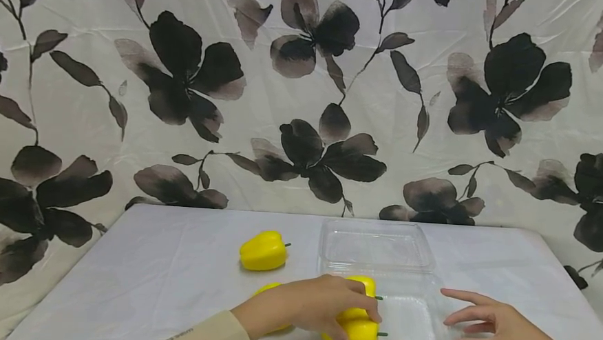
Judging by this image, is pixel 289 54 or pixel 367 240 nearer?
pixel 289 54

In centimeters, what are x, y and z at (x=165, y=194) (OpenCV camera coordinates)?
(-32.8, 6.7, 85.8)

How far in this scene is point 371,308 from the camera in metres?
0.464

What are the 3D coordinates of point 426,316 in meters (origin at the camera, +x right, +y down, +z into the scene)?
(0.222, 0.290, 0.574)

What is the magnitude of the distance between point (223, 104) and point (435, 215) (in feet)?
1.839

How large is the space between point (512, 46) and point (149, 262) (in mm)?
799

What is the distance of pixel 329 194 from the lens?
0.780 m

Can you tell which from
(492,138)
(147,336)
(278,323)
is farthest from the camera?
(492,138)

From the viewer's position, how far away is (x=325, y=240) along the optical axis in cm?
72.7

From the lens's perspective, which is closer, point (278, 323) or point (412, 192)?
point (278, 323)

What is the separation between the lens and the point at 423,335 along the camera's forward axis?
1.786ft

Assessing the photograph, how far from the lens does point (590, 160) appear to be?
1.863 feet

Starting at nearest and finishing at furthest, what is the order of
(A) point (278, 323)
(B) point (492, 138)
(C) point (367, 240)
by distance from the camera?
(A) point (278, 323), (B) point (492, 138), (C) point (367, 240)

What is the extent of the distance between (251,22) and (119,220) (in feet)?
1.938

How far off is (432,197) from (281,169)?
357 millimetres

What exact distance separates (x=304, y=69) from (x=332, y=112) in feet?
0.347

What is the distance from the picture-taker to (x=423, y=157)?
0.689 m

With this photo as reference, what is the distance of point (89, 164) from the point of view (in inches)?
27.52

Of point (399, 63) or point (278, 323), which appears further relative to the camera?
point (399, 63)

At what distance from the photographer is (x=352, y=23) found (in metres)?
0.529

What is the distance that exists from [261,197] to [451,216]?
0.467 metres

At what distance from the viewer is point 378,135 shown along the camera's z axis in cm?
66.4

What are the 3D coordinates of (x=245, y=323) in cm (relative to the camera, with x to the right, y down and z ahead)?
(-6.2, 19.2, 38.6)
